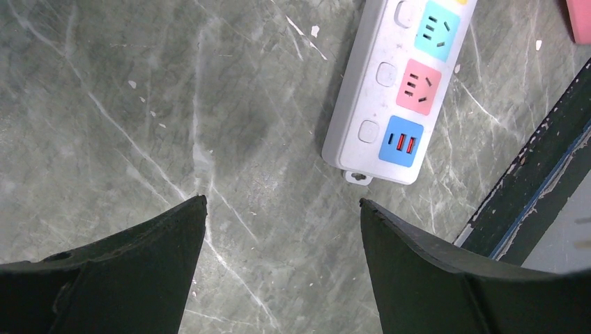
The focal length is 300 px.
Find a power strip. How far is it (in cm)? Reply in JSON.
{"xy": [397, 90], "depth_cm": 21.7}
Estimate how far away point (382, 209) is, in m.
0.125
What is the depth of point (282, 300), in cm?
26.0
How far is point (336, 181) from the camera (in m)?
0.252
